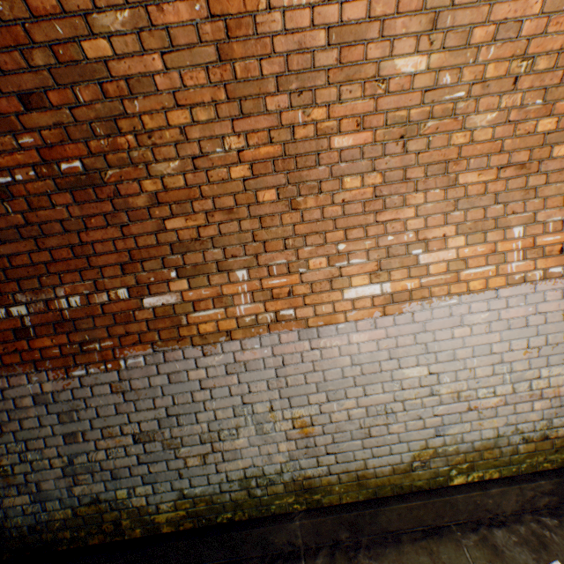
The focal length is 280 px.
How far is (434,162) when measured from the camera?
6.69ft

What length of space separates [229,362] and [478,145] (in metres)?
2.46

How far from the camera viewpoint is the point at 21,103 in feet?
5.39

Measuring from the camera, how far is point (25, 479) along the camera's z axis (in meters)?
2.34

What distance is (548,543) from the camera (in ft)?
7.07

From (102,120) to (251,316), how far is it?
1.62 metres

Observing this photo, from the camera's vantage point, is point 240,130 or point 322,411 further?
point 322,411

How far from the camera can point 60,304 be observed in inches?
85.7

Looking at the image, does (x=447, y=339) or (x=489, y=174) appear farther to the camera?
(x=447, y=339)

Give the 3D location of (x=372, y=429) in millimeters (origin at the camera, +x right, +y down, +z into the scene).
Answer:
(761, 1243, 2375)

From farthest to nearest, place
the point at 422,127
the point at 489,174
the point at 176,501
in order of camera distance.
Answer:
the point at 176,501
the point at 489,174
the point at 422,127

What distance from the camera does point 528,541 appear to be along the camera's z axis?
7.14 ft

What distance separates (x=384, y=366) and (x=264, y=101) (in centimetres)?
213

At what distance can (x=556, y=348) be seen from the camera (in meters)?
2.35

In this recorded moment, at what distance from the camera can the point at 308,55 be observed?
1.64m

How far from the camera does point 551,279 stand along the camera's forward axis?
2.28m

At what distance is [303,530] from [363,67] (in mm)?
3425

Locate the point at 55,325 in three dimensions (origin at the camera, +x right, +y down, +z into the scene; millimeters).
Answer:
(-1771, 340, 2201)

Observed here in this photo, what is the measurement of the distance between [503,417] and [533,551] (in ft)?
3.03

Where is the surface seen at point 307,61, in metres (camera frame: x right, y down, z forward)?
(0.15, -1.30, 1.66)

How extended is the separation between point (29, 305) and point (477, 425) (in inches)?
148

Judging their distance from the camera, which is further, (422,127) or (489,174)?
(489,174)

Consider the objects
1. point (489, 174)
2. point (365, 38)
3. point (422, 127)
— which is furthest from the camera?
point (489, 174)
